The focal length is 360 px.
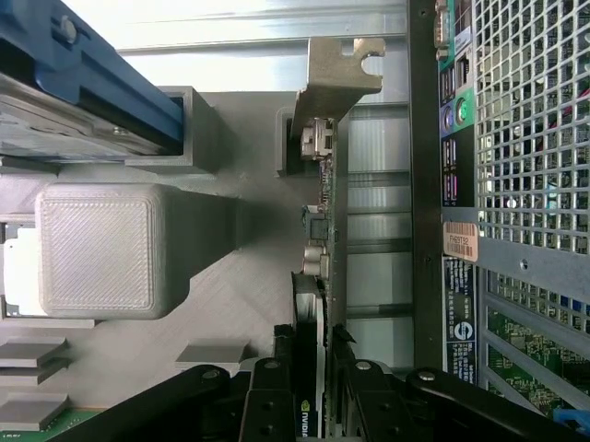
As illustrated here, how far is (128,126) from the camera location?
127mm

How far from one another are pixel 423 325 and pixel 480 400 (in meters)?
0.121

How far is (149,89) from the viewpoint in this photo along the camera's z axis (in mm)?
137

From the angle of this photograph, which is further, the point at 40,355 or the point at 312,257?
the point at 40,355

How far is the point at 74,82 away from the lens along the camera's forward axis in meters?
0.093

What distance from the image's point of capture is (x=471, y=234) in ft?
0.546

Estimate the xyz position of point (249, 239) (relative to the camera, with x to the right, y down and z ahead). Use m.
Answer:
(-0.026, 0.009, 0.214)

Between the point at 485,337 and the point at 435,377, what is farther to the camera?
the point at 485,337

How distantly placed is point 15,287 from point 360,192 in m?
0.206

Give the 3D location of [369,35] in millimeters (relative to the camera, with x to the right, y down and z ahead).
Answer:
(44, -111, 210)

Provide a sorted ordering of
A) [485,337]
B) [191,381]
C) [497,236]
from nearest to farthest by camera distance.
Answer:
1. [191,381]
2. [497,236]
3. [485,337]

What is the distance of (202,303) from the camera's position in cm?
21.7

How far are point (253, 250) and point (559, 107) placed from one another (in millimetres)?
157

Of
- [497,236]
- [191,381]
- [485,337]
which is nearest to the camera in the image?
[191,381]

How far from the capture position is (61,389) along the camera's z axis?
8.68 inches

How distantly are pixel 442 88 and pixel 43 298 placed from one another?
194mm

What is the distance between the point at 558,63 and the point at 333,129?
2.78 inches

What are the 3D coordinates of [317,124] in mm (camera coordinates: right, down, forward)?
(9, -37, 135)

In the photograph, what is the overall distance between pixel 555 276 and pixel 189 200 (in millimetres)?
112

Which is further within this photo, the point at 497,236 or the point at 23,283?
the point at 23,283

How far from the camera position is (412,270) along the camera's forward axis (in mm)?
206

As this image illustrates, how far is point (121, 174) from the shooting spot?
21.1 centimetres

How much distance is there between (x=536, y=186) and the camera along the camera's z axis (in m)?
0.120
